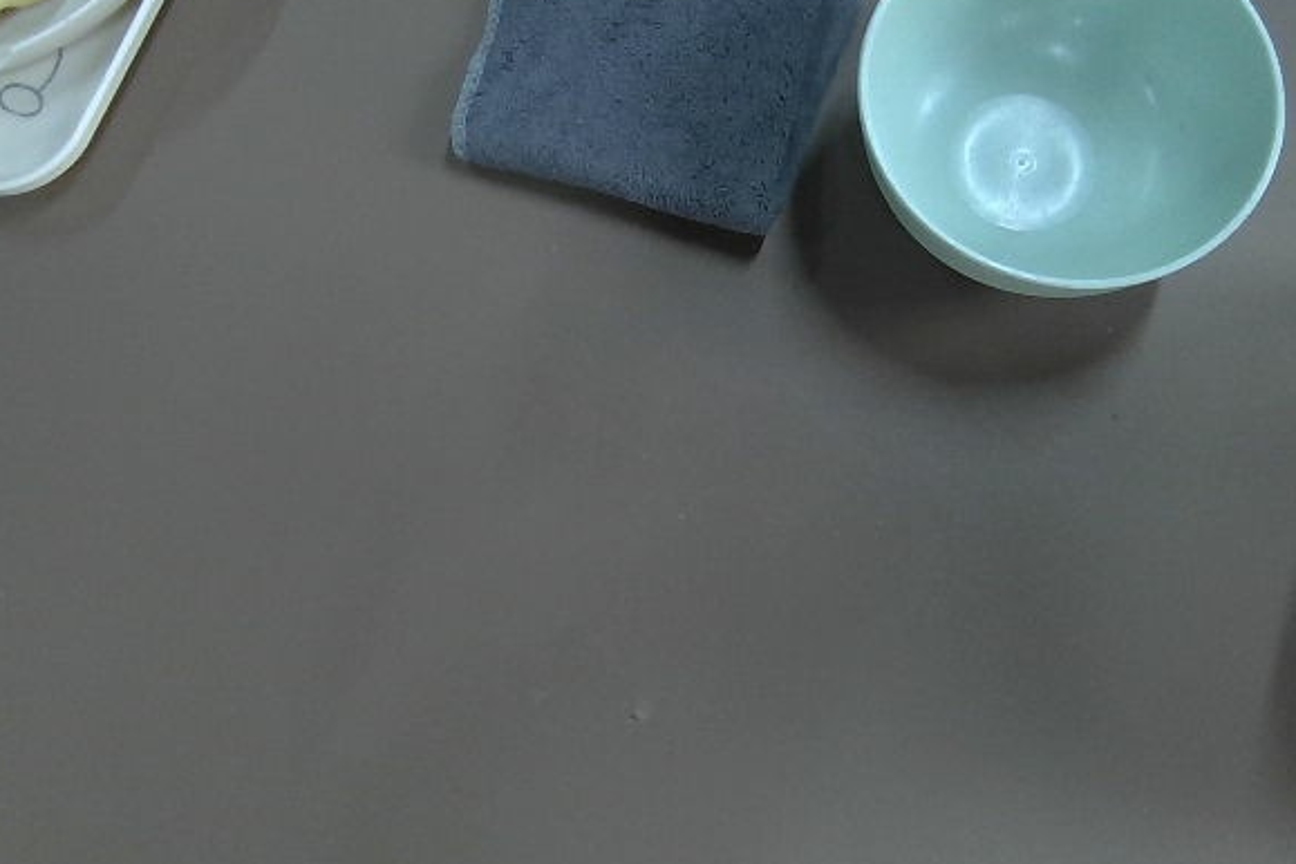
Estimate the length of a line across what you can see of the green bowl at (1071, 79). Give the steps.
Physical size ~ 13.0 cm
Opposite edges: (860, 99), (1283, 99)
Apparent size = 1283 - 860 = 423 px
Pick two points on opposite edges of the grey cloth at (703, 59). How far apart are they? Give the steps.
Physical size ~ 12.9 cm
Opposite edges: (494, 5), (825, 91)
Apparent size = sqrt((825 - 494)**2 + (91 - 5)**2) = 342 px
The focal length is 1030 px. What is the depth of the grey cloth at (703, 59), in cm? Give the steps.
Depth = focal length * physical size / apparent size = 1030 * 12.9 / 342 = 38.9 cm
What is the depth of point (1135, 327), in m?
0.368
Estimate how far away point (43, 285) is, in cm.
37.8
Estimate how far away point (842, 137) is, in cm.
38.6
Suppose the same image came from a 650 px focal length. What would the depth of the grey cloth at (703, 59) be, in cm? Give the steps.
Depth = focal length * physical size / apparent size = 650 * 12.9 / 342 = 24.5 cm
